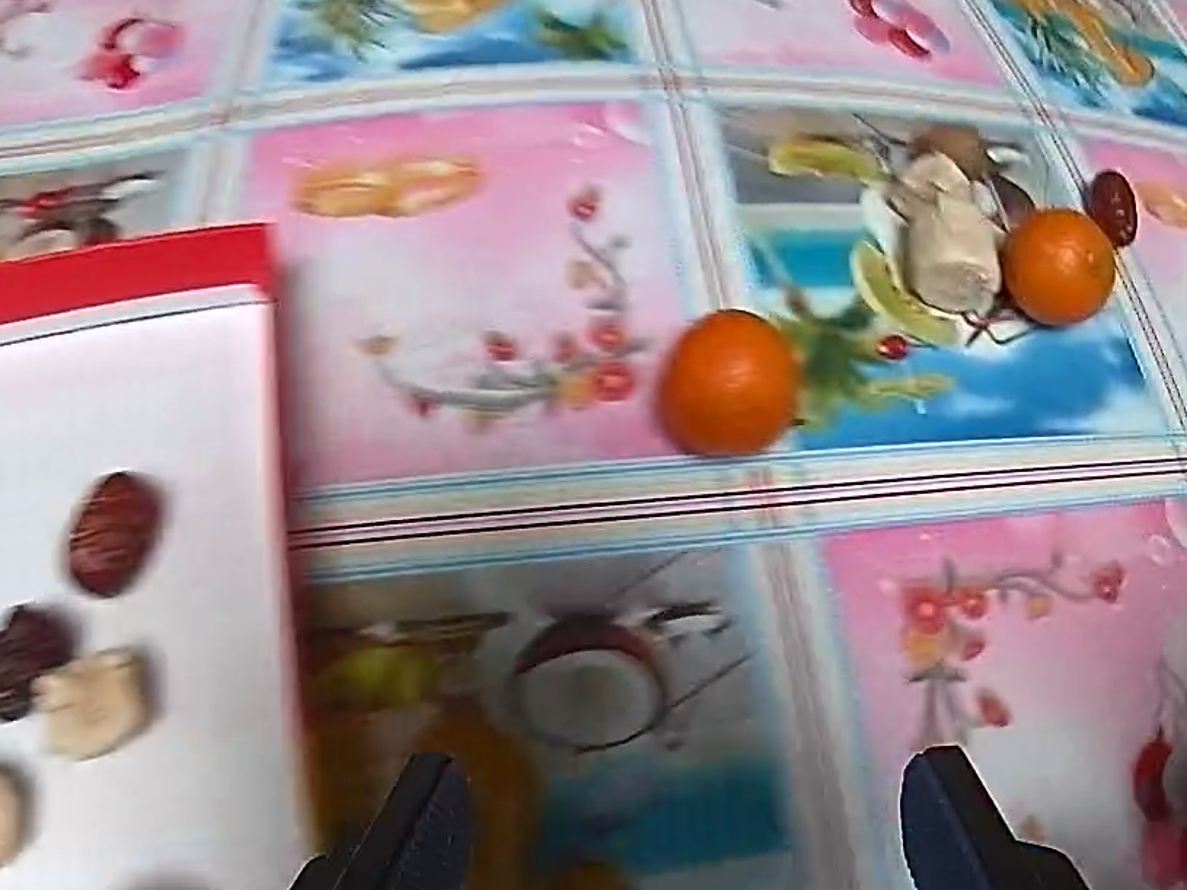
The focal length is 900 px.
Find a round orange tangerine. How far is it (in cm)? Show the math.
Location: (728, 377)
Opposite edges: (728, 310), (728, 455)
Size in pixels = 455 − 310 = 145 px
Real size ≈ 3.3 cm
Depth = focal length × real size ÷ size in pixels = 900 × 3.3 ÷ 145 = 20.5 cm
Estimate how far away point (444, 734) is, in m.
0.181
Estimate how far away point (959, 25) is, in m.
0.317
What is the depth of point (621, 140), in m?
0.254
